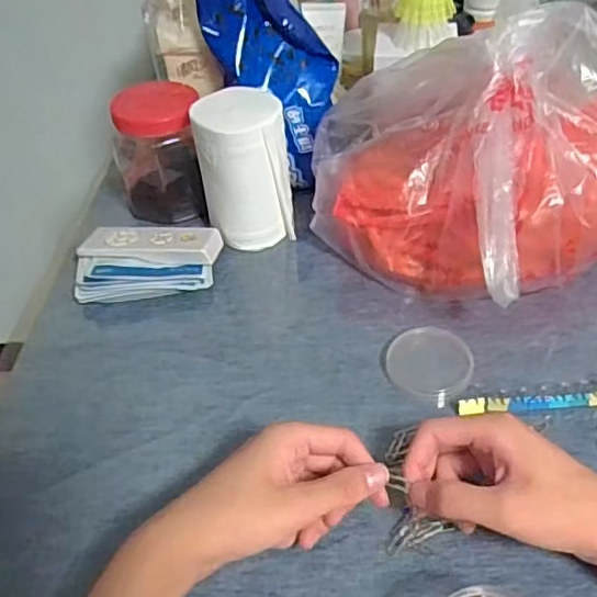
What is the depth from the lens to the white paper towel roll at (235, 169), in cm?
62.8
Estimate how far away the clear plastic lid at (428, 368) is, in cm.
52.2
